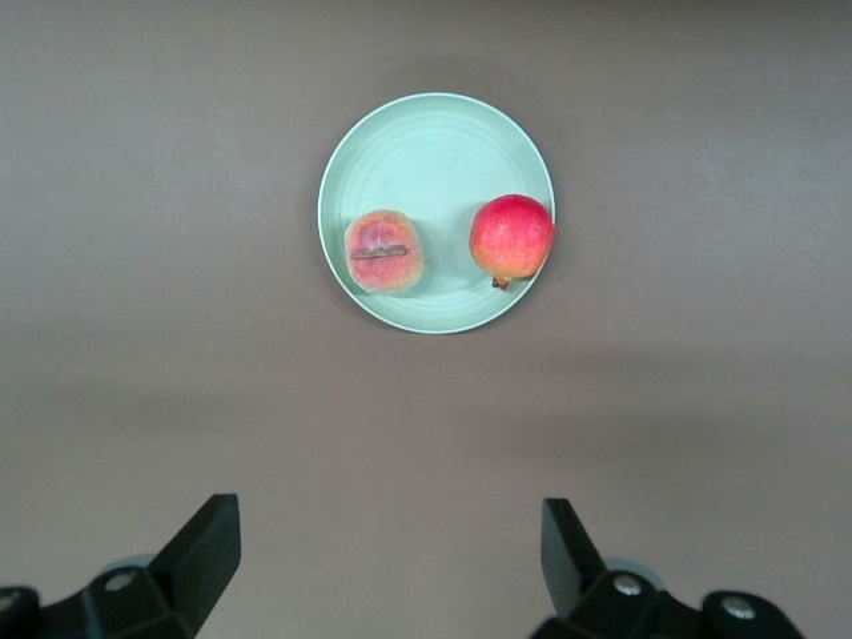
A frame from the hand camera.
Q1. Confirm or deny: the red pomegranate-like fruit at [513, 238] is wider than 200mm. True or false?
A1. false

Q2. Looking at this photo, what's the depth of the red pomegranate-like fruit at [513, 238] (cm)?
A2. 45.0cm

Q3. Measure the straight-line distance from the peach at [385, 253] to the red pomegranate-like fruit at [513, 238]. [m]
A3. 0.112m

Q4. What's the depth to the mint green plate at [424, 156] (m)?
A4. 0.500m

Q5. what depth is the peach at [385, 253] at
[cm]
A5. 44.0cm

